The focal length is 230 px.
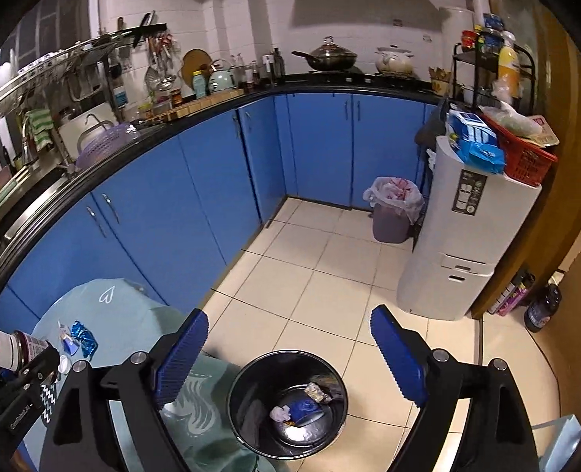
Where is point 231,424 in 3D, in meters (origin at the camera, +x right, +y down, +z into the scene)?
(-0.101, 0.322, 0.294)

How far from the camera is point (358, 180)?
1.29 m

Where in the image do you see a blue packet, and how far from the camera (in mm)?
(303, 409), 437 mm

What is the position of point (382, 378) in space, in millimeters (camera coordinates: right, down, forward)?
(338, 515, 686)

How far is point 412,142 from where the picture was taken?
1.00 metres

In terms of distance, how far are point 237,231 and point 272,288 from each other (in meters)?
0.34

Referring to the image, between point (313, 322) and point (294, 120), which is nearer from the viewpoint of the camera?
point (313, 322)

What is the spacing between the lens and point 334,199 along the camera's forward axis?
1.46 m

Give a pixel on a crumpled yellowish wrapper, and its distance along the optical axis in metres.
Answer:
[318, 392], 0.481 metres

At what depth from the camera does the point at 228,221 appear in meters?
1.07

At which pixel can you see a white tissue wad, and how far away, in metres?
(280,415), 0.452 metres

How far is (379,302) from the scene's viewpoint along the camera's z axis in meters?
0.94

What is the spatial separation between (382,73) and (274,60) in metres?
0.74

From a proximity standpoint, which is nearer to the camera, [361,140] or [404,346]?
[404,346]

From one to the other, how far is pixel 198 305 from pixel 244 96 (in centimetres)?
99.8

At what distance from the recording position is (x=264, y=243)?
1294 millimetres

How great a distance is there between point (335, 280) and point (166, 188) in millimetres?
814

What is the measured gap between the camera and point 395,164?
1.12m

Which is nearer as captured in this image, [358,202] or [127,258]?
[127,258]

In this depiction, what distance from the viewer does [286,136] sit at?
51.07 inches
